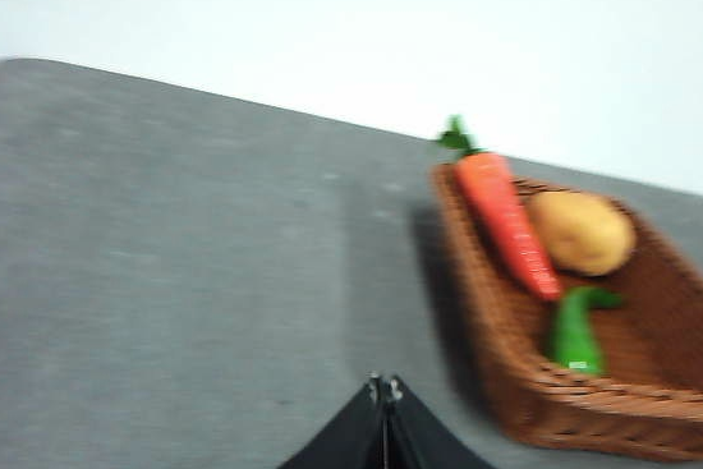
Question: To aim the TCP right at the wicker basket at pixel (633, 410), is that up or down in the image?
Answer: Down

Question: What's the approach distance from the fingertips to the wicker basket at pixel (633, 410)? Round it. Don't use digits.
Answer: Eleven centimetres

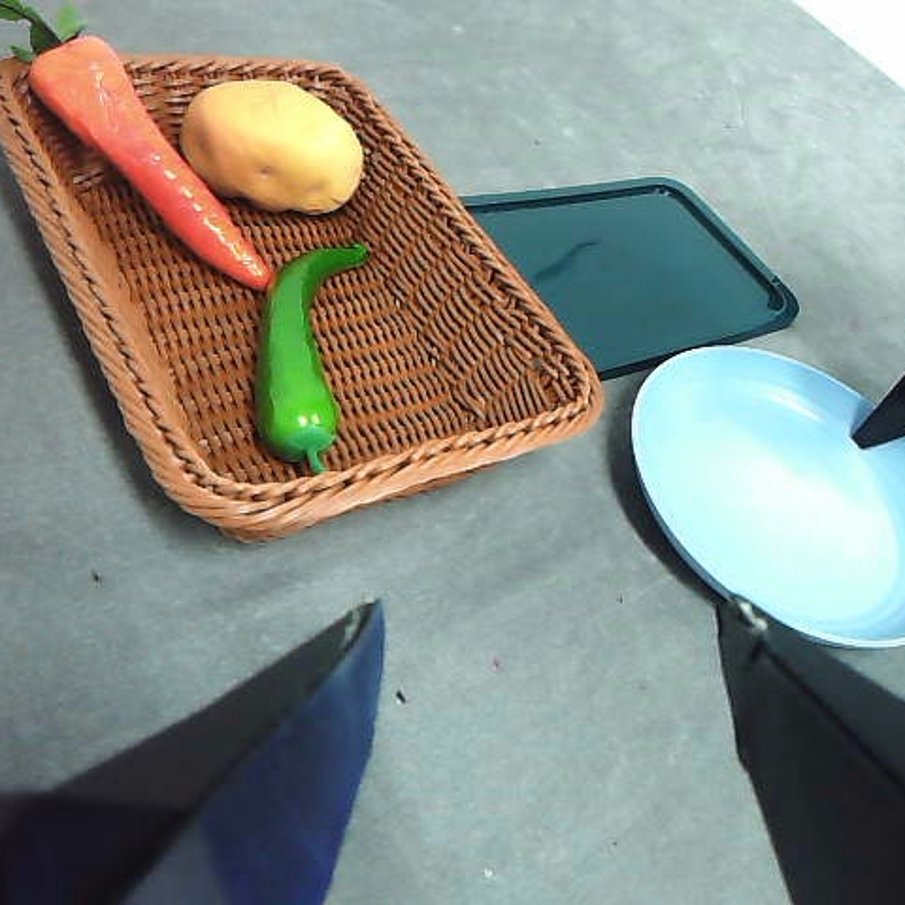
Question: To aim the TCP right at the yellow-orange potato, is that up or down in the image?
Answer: Up

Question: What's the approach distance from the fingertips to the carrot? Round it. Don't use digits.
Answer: Thirty-one centimetres

